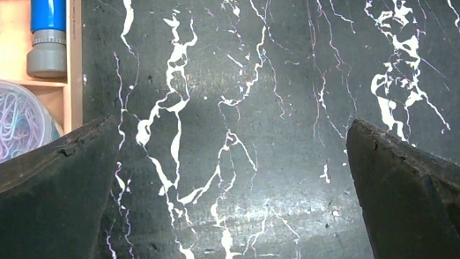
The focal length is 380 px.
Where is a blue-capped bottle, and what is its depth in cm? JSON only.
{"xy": [46, 57], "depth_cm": 27.3}
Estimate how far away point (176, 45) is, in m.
0.325
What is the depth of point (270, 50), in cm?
34.0
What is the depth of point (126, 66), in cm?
31.4
